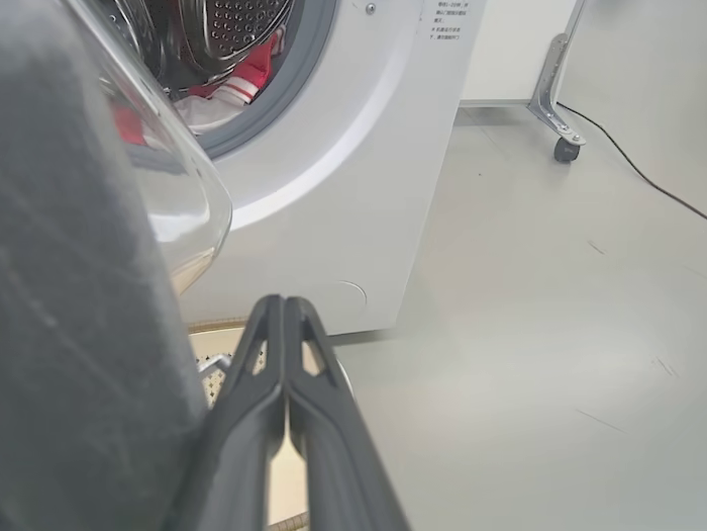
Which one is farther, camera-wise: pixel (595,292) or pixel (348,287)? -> pixel (595,292)
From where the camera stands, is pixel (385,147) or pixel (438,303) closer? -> pixel (385,147)
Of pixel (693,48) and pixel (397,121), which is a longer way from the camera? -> pixel (693,48)
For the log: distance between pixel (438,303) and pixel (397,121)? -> roughly 421 millimeters
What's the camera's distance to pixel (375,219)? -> roughly 504 millimeters
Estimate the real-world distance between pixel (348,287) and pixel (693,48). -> roughly 2066 millimeters
